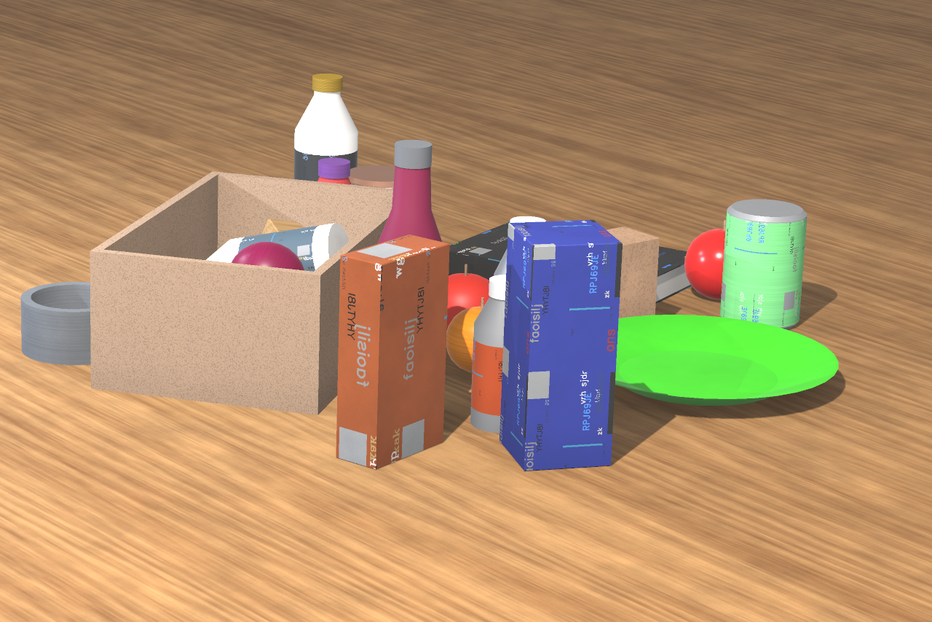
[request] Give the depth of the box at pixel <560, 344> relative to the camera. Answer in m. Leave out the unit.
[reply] 2.02
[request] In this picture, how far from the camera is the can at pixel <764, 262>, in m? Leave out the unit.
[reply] 2.41
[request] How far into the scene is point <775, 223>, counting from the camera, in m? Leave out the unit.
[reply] 2.40
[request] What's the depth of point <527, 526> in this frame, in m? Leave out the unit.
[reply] 1.94
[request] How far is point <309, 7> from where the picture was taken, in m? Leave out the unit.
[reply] 3.97
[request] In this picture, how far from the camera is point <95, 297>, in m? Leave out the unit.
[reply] 2.18
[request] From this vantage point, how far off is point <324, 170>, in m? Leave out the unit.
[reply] 2.44
